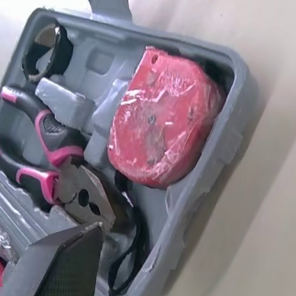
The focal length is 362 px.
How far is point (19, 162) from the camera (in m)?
0.23
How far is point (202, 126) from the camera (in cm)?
13.8
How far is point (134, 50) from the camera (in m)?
0.19
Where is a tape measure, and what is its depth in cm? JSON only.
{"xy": [160, 116], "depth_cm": 15.3}
